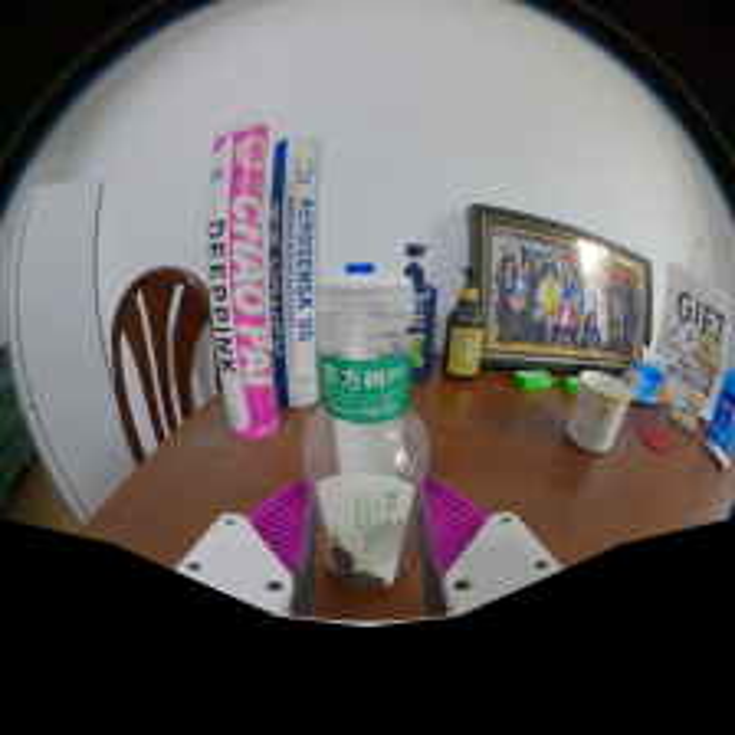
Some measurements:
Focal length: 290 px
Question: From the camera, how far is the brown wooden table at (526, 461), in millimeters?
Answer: 296 mm

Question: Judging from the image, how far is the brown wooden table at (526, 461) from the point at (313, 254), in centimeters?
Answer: 37.3 cm

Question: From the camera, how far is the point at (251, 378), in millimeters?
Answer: 306 mm

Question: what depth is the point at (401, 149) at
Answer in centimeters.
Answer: 49.8 cm

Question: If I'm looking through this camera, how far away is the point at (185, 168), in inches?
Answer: 19.6 in

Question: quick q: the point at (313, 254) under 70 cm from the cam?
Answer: yes

